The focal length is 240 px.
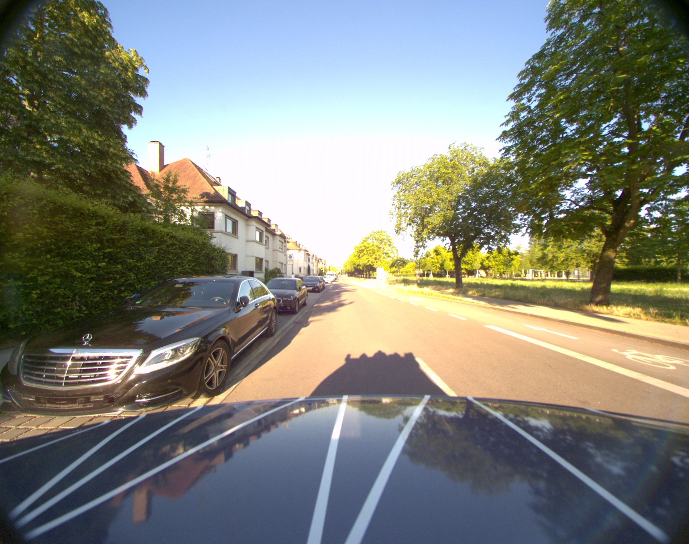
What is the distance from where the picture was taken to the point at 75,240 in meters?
5.18

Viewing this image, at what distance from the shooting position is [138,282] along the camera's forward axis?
7.04 meters

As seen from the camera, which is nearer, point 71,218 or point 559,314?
point 71,218

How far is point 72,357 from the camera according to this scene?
229cm

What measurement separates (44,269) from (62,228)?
0.87 m

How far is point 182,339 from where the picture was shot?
2.84 meters

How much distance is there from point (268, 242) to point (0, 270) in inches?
1068

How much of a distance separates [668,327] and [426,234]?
1329 centimetres

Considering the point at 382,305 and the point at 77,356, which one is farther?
the point at 382,305

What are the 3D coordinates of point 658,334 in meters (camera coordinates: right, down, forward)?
(7.40, 1.40, 5.73)

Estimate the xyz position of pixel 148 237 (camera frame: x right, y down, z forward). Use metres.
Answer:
(-6.09, -1.16, 7.47)

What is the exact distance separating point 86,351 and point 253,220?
2243 centimetres

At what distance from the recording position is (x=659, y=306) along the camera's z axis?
997cm

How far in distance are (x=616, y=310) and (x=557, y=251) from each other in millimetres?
32508

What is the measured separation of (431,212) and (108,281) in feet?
54.6

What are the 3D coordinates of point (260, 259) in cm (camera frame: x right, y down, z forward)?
(-908, -164, 2574)

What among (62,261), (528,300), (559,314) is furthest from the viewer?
(528,300)

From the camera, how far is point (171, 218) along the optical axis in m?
12.8

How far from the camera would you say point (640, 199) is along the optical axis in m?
6.43

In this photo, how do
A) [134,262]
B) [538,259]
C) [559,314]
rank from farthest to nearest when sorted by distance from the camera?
[538,259]
[559,314]
[134,262]

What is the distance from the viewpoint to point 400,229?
19.1 metres

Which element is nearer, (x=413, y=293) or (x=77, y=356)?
(x=77, y=356)

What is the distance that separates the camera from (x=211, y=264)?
10.7m
